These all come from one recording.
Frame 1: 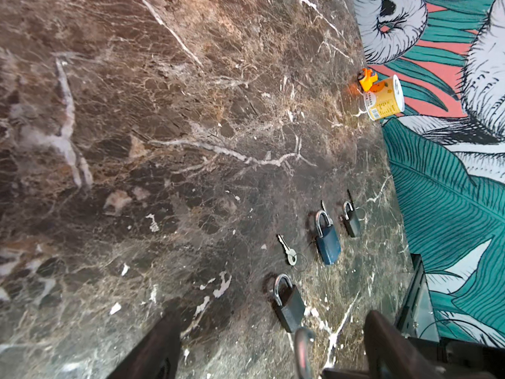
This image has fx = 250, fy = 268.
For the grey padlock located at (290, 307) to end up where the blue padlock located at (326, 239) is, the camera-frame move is 2.0 inches right, 1.8 inches up and 2.7 inches forward.
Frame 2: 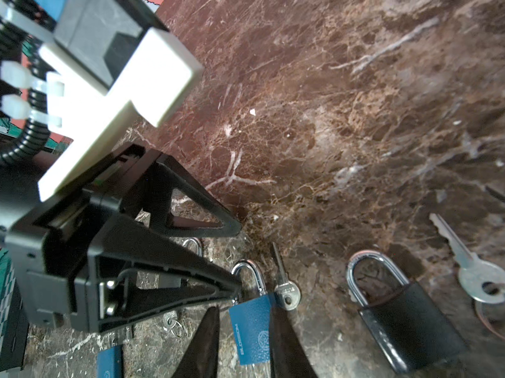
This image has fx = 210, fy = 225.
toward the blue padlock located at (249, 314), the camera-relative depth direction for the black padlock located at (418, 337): farther
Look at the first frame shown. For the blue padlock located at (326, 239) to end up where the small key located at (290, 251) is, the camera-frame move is 1.9 inches left, 0.2 inches down and 1.5 inches back.
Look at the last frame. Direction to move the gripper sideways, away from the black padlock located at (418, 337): left.
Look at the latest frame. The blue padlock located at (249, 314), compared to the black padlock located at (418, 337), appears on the left side in the image.
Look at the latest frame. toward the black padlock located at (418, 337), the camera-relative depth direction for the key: closer
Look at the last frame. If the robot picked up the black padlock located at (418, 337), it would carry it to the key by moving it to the left in the frame.
